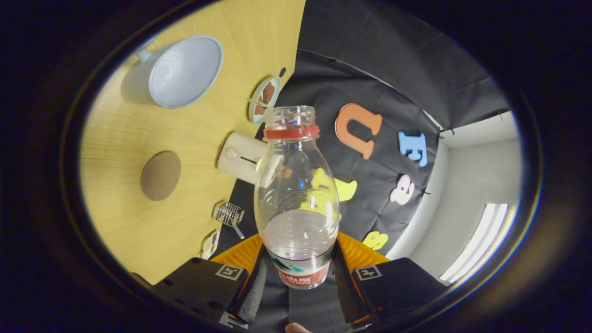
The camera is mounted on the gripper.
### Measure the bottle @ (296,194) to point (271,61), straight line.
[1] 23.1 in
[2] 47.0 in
[1] 23.1 in

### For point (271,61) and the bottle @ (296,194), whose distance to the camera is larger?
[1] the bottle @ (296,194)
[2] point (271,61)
[2] point (271,61)

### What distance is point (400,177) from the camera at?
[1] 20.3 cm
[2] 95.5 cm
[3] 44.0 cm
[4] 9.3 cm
[2] 95.5 cm

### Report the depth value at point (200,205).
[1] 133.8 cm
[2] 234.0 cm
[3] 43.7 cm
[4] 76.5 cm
[3] 43.7 cm

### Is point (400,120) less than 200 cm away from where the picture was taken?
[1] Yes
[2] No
[1] Yes

